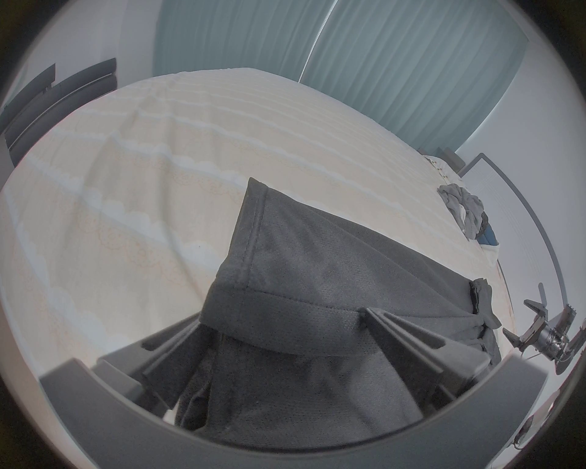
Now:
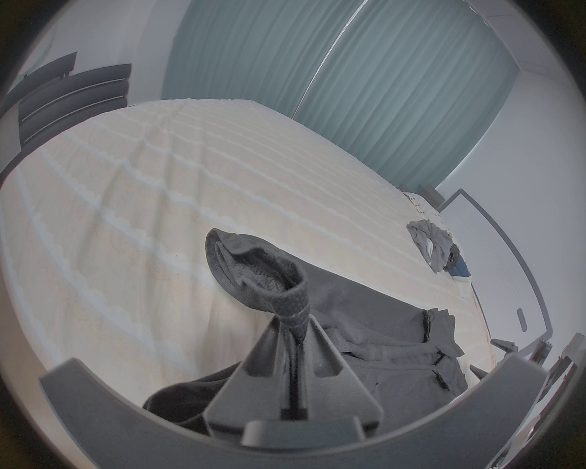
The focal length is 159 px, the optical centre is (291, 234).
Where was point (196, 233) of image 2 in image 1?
[223, 210]
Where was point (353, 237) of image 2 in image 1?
[400, 201]
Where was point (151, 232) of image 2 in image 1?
[156, 214]
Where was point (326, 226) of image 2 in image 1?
[373, 189]
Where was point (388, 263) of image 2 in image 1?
[434, 230]
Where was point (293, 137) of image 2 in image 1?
[307, 97]
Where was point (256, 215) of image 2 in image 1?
[297, 176]
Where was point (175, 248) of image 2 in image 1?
[194, 232]
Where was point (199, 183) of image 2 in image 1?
[214, 143]
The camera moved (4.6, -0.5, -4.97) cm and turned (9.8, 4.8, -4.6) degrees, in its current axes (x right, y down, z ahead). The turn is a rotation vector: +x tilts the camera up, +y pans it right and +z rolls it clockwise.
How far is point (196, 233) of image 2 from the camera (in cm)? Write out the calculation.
Same point in image 1: (223, 210)
Lens distortion: too large to triangulate
Depth by eye ≈ 16.1 cm
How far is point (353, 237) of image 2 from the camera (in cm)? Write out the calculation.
Same point in image 1: (400, 201)
Lens distortion: too large to triangulate
Depth by eye ≈ 31.2 cm
